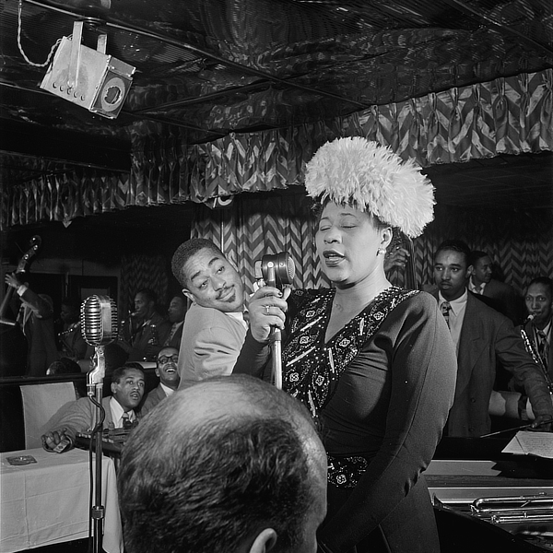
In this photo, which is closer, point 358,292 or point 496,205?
point 358,292

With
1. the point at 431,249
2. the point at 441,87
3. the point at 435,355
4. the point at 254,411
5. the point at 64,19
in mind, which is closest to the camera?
the point at 254,411

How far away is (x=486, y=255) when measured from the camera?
480 centimetres

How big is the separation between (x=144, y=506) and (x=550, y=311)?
3537 millimetres

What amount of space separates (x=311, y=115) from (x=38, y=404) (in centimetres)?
185

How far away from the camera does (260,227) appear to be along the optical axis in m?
3.84

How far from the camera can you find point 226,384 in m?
0.59

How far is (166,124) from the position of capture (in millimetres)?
3375

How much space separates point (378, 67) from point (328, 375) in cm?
162

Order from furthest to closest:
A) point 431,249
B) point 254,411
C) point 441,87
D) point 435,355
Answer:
point 431,249 → point 441,87 → point 435,355 → point 254,411

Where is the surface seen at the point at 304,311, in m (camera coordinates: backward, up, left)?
(-1.50, -0.08, -0.06)

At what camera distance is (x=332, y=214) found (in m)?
1.48

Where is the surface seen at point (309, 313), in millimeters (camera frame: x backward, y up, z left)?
(-1486, -81, -71)

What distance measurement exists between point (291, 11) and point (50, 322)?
316 cm

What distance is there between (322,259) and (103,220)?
4.16 m

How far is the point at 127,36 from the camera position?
224cm

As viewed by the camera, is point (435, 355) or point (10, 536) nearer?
point (435, 355)

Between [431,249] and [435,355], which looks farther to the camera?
[431,249]

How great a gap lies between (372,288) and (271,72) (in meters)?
1.48

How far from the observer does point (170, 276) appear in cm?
549

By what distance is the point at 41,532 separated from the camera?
227 cm

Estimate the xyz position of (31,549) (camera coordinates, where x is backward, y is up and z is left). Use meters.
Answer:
(-2.31, -0.93, 0.83)

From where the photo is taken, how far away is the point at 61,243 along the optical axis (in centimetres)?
506
